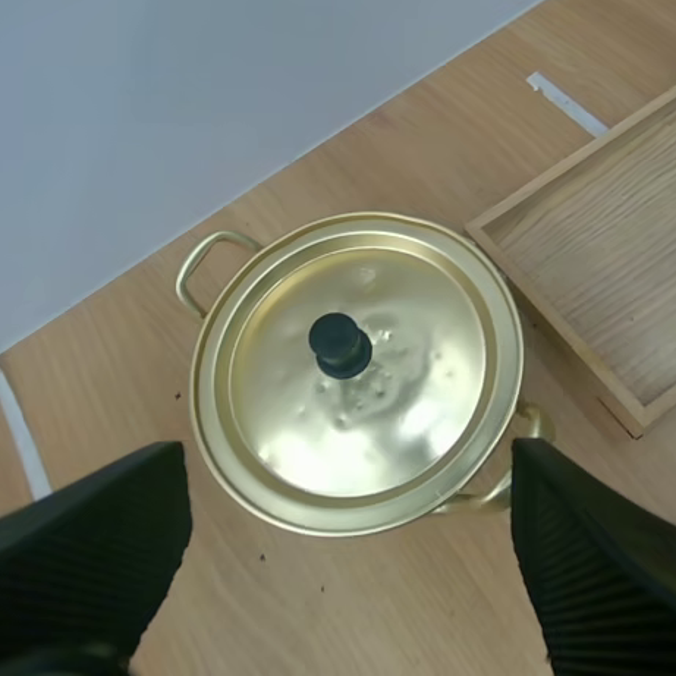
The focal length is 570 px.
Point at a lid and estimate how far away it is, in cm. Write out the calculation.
Position in the image: (399, 414)
Endpoints: (191, 374), (521, 374)
Size in pixels = 521 - 191 = 330 px
Actual size ≈ 16.7 cm
Distance from the camera = focal length × actual size / size in pixels = 570 × 16.7 / 330 = 28.8 cm
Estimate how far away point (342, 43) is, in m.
0.386
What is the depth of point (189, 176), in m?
0.395
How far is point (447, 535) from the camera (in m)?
0.311
